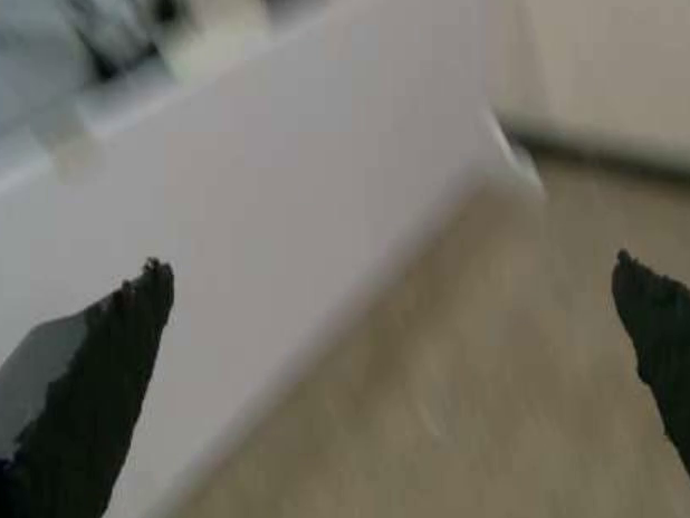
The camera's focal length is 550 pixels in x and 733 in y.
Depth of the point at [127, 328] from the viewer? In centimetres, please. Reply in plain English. The point at [127, 328] sits about 10.5cm away.
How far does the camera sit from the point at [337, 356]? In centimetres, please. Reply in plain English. 84.6cm from the camera.
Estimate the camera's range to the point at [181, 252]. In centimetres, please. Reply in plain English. It's 68.9cm away.
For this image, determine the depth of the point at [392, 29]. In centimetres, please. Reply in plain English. Looks like 96.0cm.
